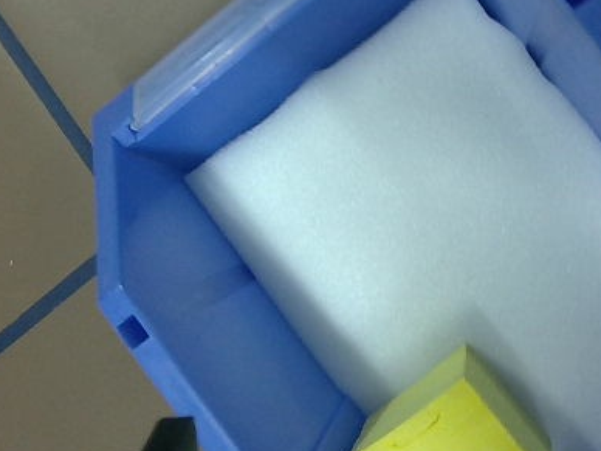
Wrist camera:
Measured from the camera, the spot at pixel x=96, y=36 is 39 cm away.
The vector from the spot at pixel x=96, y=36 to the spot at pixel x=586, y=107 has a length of 26 cm.
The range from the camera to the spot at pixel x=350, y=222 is 35 cm.
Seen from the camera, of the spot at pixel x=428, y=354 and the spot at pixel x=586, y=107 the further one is the spot at pixel x=428, y=354.
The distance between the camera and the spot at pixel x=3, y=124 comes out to 42 cm.
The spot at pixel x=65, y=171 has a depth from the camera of 41 cm.
